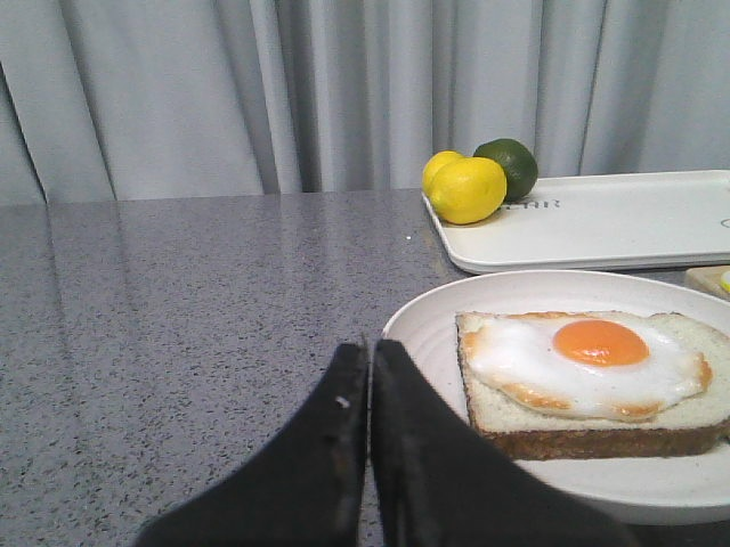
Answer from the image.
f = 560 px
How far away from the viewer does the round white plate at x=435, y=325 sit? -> 32.7 cm
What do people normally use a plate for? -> Serving and holding food.
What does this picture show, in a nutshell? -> It shows a gripper's view of a grey tabletop with an egg on bread on a white plate and a white tray behind it.
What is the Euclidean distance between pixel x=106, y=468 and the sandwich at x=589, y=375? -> 21.4 cm
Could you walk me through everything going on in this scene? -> A slice of bread topped with a fried egg sits on a round white plate on a speckled grey surface. Behind it is a white tray with yellow and dark green produce-like items at its corner, and pale curtains hang in the background. A dark, blurry gripper reaches in from the bottom of the view.
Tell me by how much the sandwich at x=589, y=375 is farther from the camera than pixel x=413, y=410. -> 16.0 cm
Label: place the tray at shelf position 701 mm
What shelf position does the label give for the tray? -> The label gives a shelf position of 701 mm.
